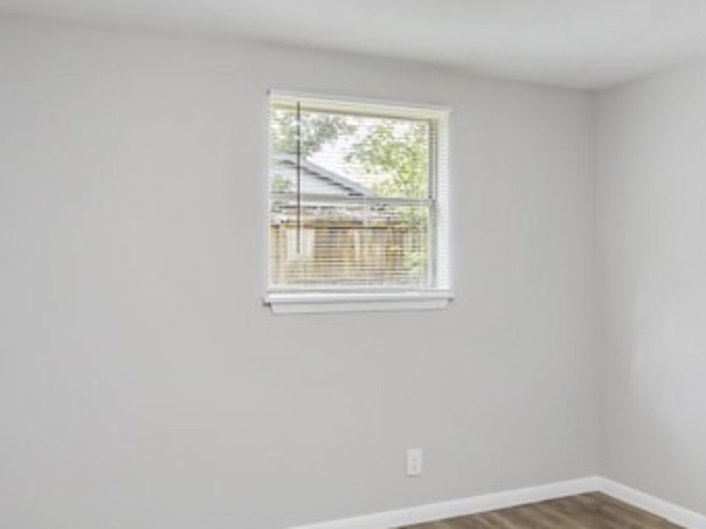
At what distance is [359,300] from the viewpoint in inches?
150

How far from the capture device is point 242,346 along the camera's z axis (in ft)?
11.9

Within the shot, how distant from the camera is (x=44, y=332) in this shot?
11.0ft

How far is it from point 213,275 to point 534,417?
197cm

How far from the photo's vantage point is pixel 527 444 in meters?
4.21

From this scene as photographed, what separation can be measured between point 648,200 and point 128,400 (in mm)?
2809

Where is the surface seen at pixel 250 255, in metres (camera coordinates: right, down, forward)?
(-0.47, -0.04, 3.64)

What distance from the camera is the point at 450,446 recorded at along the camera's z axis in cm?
402

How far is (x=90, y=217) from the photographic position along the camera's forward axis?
340 centimetres

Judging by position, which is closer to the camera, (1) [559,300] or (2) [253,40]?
(2) [253,40]

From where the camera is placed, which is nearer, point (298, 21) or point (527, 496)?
point (298, 21)

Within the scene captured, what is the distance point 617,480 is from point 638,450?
0.89 ft

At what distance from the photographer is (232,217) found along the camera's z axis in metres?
3.62

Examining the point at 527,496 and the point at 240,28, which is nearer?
the point at 240,28

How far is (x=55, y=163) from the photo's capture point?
336 centimetres

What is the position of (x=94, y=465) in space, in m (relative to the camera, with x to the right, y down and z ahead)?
(-1.08, 0.86, 3.40)

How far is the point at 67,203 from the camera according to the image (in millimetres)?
3373

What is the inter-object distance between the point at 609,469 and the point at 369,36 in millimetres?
2799

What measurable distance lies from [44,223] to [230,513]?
152 cm

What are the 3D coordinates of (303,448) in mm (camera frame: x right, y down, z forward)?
(-230, 890, 3720)

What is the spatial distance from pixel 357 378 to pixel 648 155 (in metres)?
1.99
